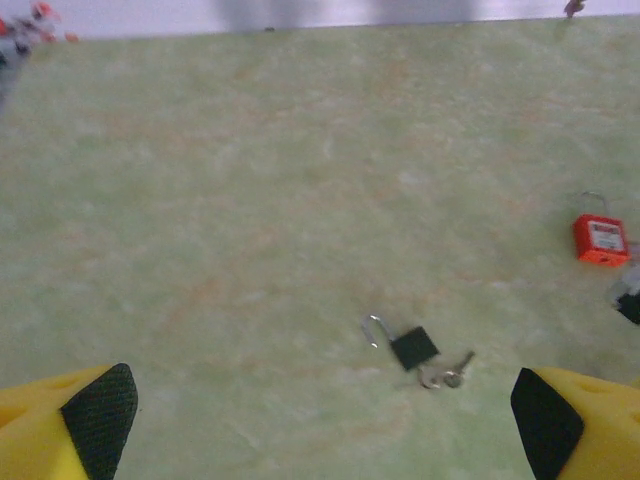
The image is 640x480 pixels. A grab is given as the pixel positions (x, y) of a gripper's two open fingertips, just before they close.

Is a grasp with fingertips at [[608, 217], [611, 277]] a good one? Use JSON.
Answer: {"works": true}

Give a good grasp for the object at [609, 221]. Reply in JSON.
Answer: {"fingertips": [[557, 237], [635, 249]]}

